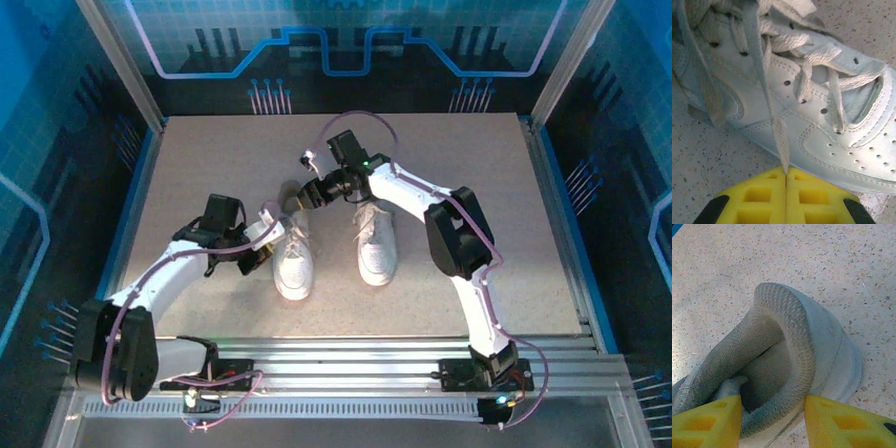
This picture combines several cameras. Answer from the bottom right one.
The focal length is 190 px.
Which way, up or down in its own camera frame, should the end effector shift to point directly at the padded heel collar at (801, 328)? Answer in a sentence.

Seen from the hand camera, aiming at the padded heel collar at (801, 328) calls for a shift up.

